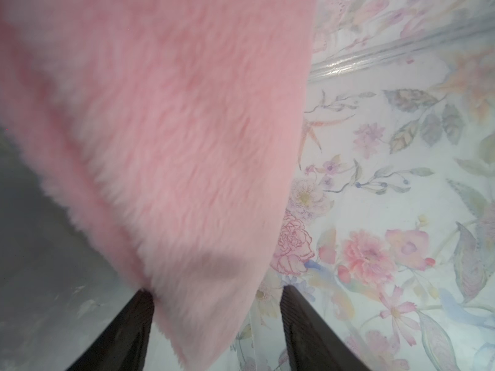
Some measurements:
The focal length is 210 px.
<question>how far is the fuzzy pink blanket at (144, 99) off the gripper centerline, left or right (centimetres)? Answer in a sentence.</question>
<answer>The left/right displacement of the fuzzy pink blanket at (144, 99) relative to the tool tip is 1.8 centimetres to the left.</answer>
<question>Operator here: in the gripper camera, should I jog up or down to aim at the fuzzy pink blanket at (144, 99)? Answer in a sentence.</question>
<answer>Aiming the end effector at the fuzzy pink blanket at (144, 99) requires, in the camera image, a move up.</answer>
<question>The fuzzy pink blanket at (144, 99) — depth (centimetres)? Answer in a sentence.</question>
<answer>From the lens, the fuzzy pink blanket at (144, 99) is about 4.9 centimetres away.</answer>
